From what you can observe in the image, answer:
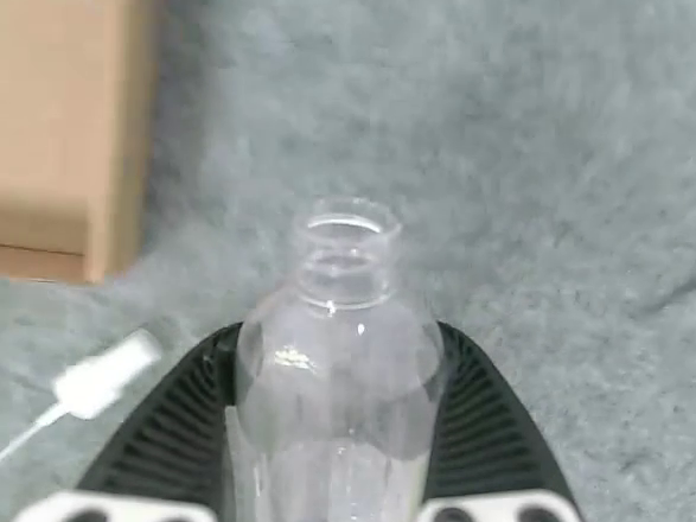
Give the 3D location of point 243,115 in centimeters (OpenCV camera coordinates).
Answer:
(-4.7, -6.6, 24.3)

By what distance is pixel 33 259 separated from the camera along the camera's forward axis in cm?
23.8

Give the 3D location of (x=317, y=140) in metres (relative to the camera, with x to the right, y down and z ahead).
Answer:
(-0.014, -0.056, 0.249)

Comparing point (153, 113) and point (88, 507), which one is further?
point (153, 113)

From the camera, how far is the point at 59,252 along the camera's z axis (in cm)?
24.6

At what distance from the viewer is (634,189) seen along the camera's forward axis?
273mm

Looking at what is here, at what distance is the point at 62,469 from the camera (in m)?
0.26

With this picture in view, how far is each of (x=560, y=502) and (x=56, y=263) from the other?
8.85 inches

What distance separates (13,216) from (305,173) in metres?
0.13

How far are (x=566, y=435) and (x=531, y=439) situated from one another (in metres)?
0.23

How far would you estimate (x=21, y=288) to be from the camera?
0.24 m

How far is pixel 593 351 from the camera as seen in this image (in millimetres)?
285

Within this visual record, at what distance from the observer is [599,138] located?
0.872 feet

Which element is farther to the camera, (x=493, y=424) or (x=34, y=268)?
(x=34, y=268)

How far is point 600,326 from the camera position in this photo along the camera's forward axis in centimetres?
28.3

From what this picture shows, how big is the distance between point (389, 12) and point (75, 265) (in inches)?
7.14

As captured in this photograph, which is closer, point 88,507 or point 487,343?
point 88,507

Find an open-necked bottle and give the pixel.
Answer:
(332, 360)
